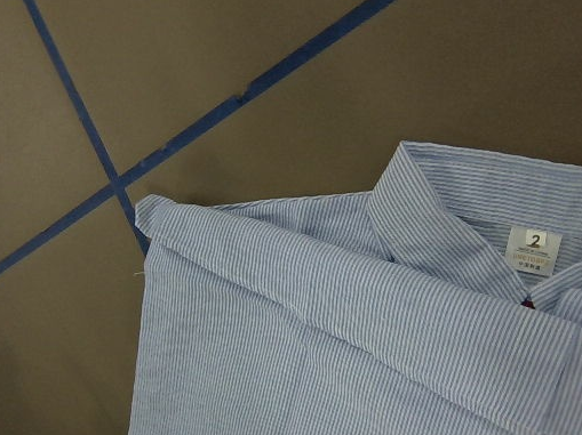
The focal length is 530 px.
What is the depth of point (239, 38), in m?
0.338
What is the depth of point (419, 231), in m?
0.308
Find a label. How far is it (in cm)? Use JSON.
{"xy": [532, 249], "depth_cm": 28.5}
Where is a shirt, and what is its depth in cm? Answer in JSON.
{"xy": [347, 368], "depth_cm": 34.1}
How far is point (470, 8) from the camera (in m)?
0.280
